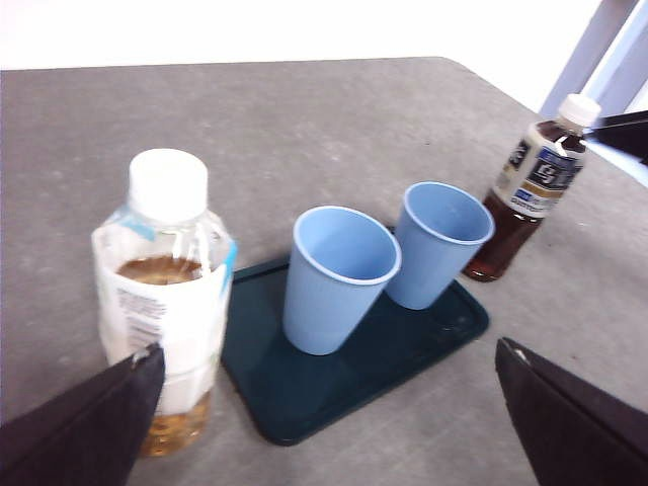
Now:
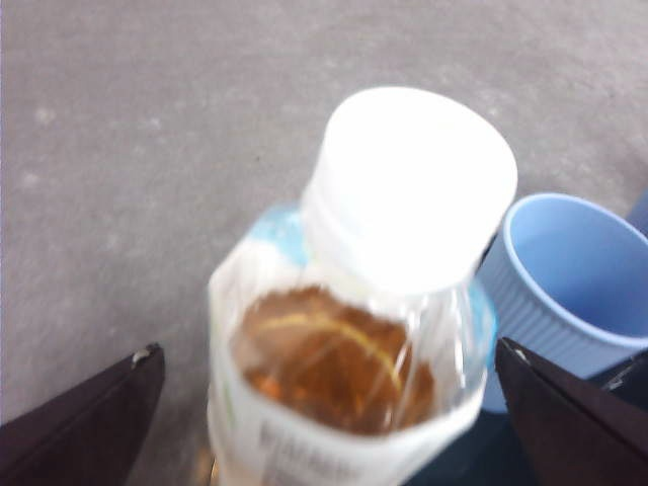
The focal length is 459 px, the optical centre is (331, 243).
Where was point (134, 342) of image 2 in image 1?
[46, 331]
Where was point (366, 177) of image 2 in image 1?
[144, 179]
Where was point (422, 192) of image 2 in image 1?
[165, 184]
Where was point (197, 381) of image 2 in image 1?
[97, 354]
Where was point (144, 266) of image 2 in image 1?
[52, 279]
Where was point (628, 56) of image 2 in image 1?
[444, 113]
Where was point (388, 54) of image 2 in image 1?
[254, 116]
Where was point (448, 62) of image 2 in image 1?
[302, 121]
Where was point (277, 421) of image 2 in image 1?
[124, 284]
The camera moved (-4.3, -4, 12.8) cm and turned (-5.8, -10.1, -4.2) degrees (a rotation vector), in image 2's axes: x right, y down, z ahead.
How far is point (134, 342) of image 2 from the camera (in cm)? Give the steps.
Same point in image 1: (46, 331)
Lens distortion: small
With the camera's turn undone = (46, 331) rotated by (5.8, 10.1, 4.2) degrees = (147, 262)
Parallax in y = 262 - 342 = -80 px
Pixels from centre = 262 - 243 = 19 px
Depth = (focal length * move down - pixels from centre * move ahead) / parallax = (459 * (-4) - 19 * 12.8) / (-80) = (-1836 - 243.2) / (-80) = -2079.2 / (-80) = 26.0 cm
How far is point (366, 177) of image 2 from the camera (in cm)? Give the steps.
Same point in image 1: (144, 179)
Lens distortion: small
With the camera's turn undone = (144, 179) rotated by (5.8, 10.1, 4.2) degrees = (237, 125)
Parallax in x = 237 - 366 = -129 px
Pixels from centre = 237 - 331 = -94 px
Depth = (focal length * move right - pixels from centre * move ahead) / parallax = (459 * (-4.3) - (-94) * 12.8) / (-129) = (-1973.7 - (-1203.2)) / (-129) = -770.5 / (-129) = 6.0 cm
